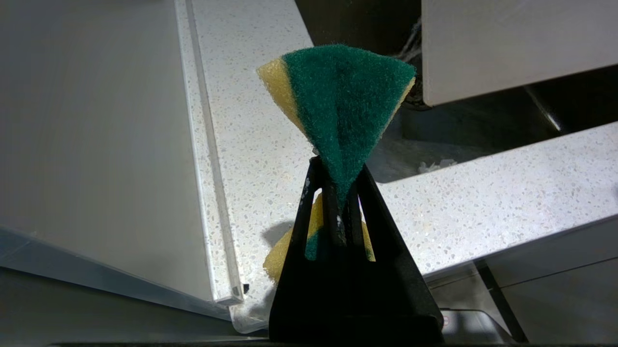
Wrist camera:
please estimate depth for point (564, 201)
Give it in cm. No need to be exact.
32 centimeters.

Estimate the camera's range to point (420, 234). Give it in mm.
309 millimeters.

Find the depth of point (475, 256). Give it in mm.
296 millimeters.

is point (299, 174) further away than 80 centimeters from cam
Nope.

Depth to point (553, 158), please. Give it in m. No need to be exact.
0.34 meters.

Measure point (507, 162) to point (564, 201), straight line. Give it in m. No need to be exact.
0.06 meters.

